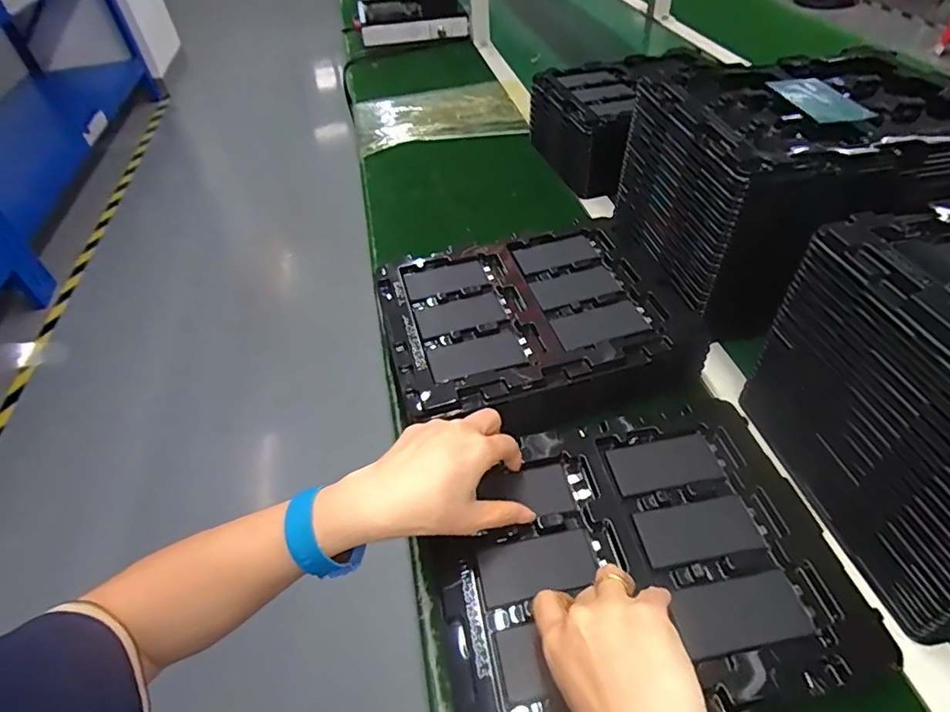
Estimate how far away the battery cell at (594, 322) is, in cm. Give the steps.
Edges: (557, 336), (641, 314)
True span ≈ 8.0 cm
Span in the image = √((641 - 557)² + (336 - 314)²) = 87 px
Focal length ≈ 540 px
Depth = focal length · true span / span in the image = 540 · 8.0 / 87 = 49.7 cm
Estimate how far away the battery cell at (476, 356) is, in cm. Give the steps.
Edges: (430, 369), (520, 346)
True span ≈ 8.3 cm
Span in the image = √((520 - 430)² + (369 - 346)²) = 93 px
Depth = focal length · true span / span in the image = 540 · 8.3 / 93 = 48.2 cm
